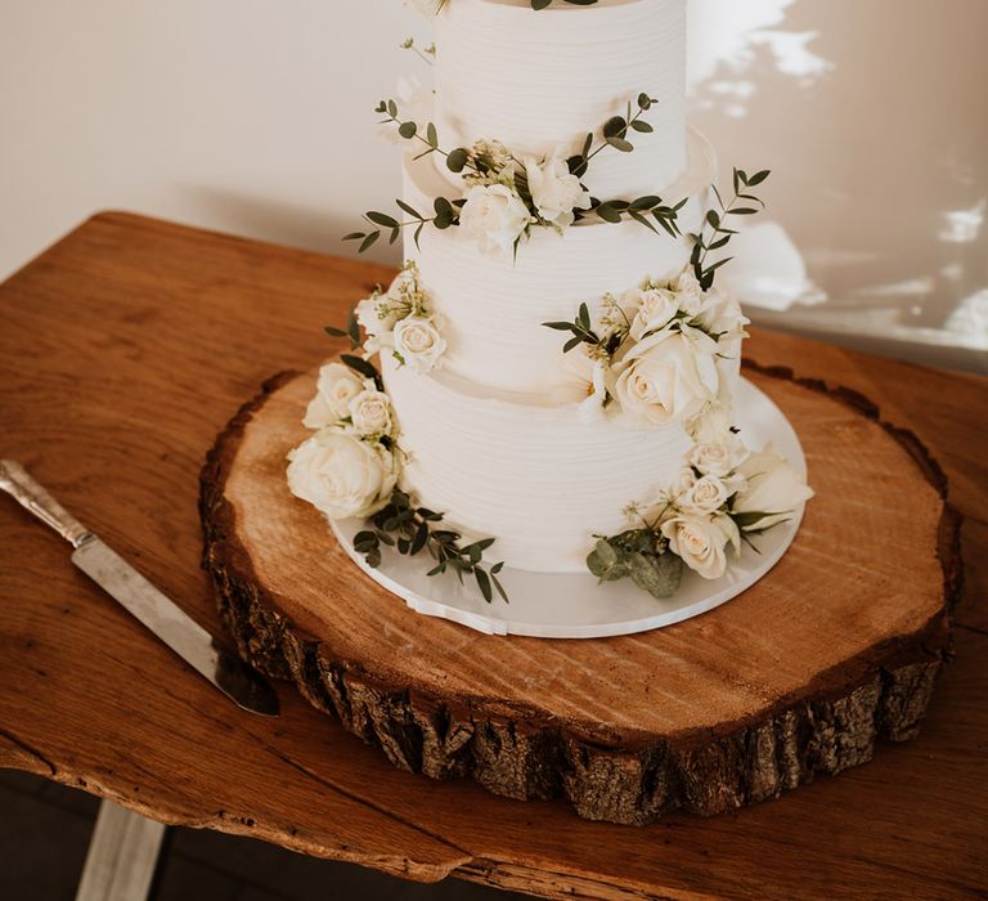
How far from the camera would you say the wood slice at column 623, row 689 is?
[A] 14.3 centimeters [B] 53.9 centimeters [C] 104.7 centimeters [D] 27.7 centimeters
C
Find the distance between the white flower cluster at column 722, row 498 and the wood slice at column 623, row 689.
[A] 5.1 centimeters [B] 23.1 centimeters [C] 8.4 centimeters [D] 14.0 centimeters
D
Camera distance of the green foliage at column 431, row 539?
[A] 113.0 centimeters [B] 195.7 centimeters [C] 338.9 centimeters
A
